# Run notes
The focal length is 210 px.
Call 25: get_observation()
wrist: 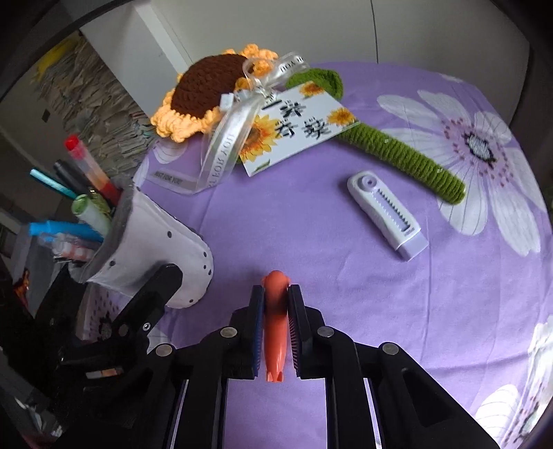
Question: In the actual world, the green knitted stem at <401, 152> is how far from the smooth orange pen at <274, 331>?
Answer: 16.1 cm.

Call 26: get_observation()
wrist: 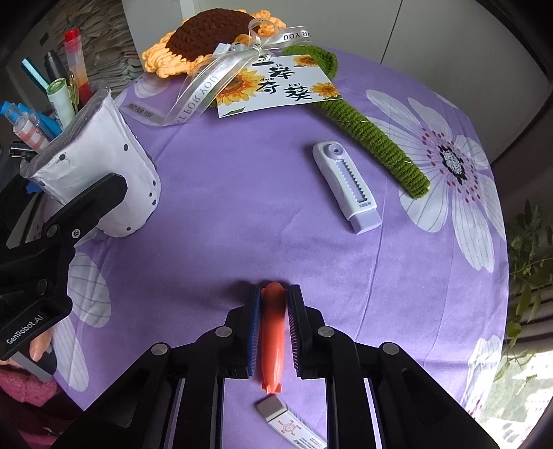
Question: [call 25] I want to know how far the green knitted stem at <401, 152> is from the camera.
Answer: 14.1 cm.

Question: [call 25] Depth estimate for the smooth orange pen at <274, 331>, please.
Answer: 11.1 cm.

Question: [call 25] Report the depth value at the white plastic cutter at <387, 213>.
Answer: 13.3 cm.

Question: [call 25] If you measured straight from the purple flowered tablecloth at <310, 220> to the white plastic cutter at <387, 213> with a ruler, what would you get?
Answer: 5.9 cm.

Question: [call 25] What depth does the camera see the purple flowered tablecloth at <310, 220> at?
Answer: 16.3 cm.

